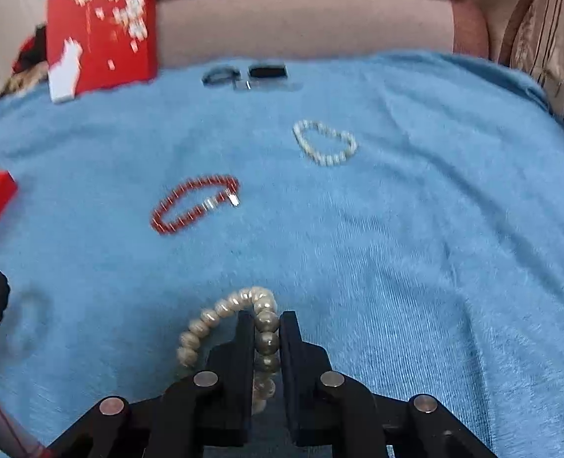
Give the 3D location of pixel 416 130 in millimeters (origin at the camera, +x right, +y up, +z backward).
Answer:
(133, 97, -268)

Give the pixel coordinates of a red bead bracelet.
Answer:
[192, 204]

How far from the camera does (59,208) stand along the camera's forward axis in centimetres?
22.9

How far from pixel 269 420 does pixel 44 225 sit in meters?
0.25

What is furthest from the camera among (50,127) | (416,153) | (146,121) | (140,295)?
(50,127)

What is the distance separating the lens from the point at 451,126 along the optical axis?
0.28 m

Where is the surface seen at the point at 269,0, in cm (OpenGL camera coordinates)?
(-1.5, 40.1, -42.2)

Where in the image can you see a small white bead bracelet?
[324,142]

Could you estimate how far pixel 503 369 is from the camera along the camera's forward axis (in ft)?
0.40

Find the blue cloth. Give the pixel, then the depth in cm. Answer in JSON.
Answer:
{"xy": [416, 246], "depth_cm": 18.7}

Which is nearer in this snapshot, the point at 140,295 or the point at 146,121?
the point at 140,295

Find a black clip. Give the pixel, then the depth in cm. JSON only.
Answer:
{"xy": [267, 72], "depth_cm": 37.9}

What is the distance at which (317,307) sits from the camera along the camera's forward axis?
0.16 meters

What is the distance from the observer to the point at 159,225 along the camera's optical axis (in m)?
0.21

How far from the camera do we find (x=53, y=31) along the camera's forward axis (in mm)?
359

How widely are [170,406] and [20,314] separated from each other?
0.19 metres

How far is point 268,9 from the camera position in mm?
432

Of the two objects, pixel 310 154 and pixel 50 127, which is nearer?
pixel 310 154

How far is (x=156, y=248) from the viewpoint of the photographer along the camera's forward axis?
19.7cm

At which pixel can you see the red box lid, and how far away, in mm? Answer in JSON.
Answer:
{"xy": [103, 28], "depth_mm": 369}

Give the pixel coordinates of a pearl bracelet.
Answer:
(217, 312)

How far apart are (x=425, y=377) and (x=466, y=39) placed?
1.926ft

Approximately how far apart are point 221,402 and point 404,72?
1.572 feet
